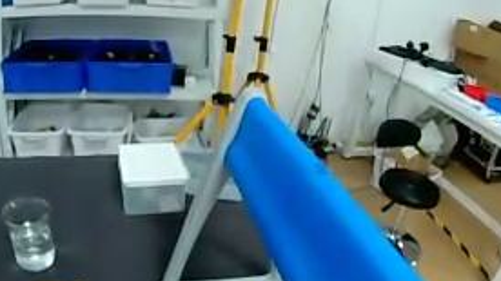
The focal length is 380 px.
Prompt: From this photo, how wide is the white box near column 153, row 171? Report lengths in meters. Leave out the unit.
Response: 0.106

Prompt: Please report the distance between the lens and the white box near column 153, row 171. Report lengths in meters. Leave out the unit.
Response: 0.609

